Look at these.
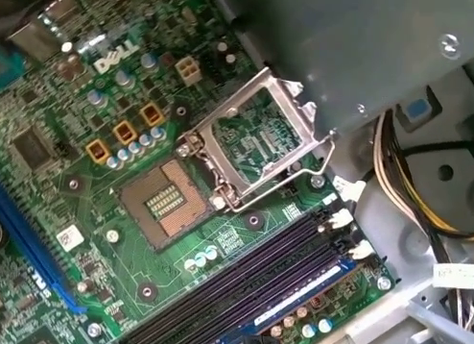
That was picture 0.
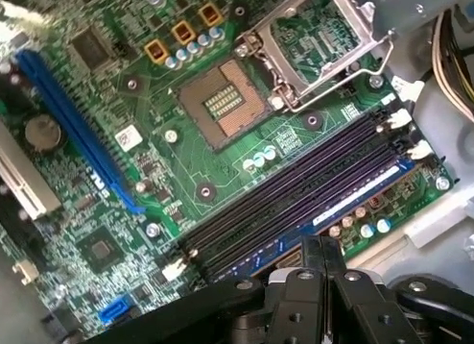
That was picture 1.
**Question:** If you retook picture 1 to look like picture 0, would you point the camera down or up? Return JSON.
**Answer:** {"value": "up"}

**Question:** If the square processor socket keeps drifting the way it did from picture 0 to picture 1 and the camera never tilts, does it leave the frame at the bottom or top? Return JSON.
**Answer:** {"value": "top"}

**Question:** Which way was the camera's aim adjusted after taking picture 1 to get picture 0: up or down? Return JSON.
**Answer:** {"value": "up"}

